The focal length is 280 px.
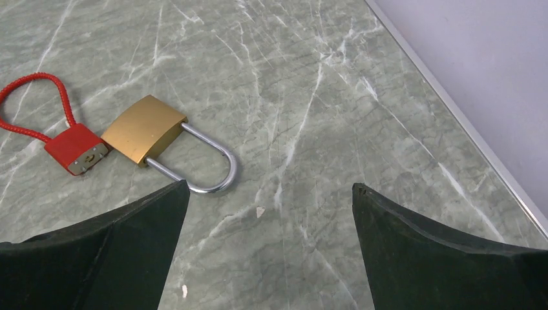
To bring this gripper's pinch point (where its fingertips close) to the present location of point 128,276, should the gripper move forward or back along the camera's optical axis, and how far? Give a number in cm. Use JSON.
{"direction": "back", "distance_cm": 5.6}

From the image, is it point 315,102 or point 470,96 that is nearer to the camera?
point 315,102

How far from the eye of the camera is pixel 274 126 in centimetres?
25.4

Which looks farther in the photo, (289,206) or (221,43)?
(221,43)

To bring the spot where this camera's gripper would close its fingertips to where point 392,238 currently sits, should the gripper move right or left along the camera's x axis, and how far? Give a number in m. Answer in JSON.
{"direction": "right", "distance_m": 0.045}

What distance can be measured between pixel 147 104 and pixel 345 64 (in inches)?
7.80

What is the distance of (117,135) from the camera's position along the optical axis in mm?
228

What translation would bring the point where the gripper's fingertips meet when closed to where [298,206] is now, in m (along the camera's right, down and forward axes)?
(0.021, 0.022, 0.068)

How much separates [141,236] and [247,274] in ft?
0.36

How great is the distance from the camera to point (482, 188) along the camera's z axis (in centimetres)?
22.7

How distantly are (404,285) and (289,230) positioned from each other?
0.13 m

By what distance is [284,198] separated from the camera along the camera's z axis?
22.0cm

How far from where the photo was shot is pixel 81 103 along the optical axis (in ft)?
0.87

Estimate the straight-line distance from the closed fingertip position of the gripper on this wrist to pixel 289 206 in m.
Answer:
0.07

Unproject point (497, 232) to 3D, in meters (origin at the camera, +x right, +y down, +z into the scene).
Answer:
(0.165, 0.059, 0.210)

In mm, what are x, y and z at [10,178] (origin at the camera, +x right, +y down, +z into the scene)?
(-219, 20, 226)

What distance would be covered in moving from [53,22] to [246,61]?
0.23 meters

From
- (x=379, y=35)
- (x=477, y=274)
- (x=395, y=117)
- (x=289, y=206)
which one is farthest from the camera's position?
(x=379, y=35)

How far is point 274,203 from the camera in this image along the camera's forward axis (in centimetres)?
21.8

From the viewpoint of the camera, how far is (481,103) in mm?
279

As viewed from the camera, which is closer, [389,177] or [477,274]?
[477,274]

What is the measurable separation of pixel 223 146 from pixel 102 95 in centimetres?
13.5

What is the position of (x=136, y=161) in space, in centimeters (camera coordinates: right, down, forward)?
(-11.3, 0.6, 22.0)

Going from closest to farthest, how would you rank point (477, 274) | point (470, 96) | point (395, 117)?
point (477, 274), point (395, 117), point (470, 96)

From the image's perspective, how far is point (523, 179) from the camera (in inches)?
9.82

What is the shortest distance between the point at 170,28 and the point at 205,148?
16.9 cm

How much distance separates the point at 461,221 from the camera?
0.698ft
